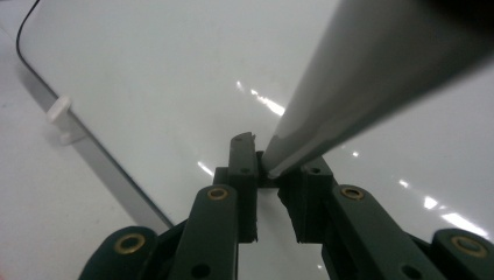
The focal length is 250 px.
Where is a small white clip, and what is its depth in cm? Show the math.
Position in the image: (58, 118)
Edge pixels: (55, 101), (72, 142)
Apparent size = √((72 - 55)² + (142 - 101)²) = 44 px
Physical size ≈ 3.5 cm
Depth = focal length × physical size / apparent size = 250 × 3.5 / 44 = 19.9 cm
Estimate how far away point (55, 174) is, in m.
0.18
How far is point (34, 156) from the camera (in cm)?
19.1
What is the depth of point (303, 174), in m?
0.08
